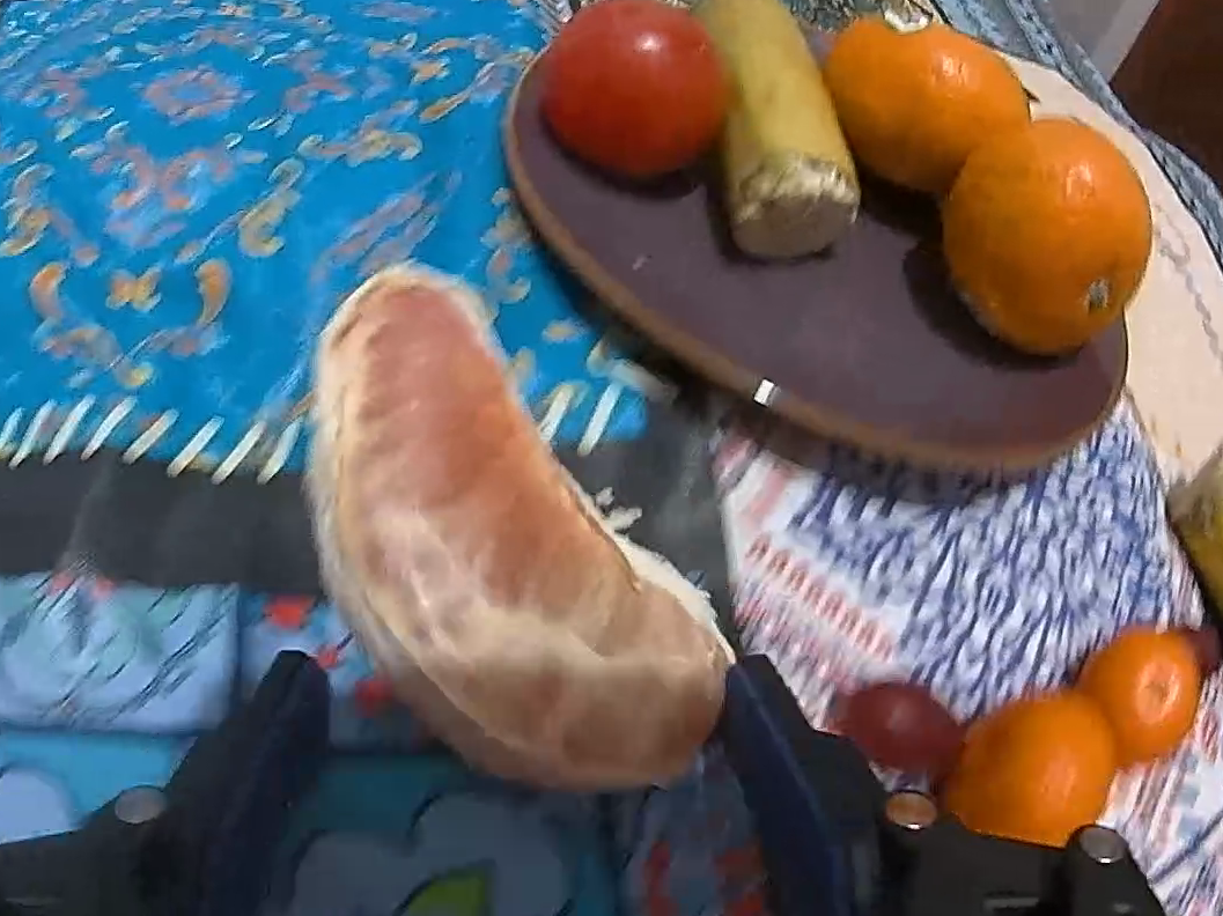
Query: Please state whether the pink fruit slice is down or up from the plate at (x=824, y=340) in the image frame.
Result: down
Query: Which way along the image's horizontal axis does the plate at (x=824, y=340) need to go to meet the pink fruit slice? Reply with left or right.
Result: left
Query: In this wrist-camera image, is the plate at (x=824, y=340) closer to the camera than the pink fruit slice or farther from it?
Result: farther
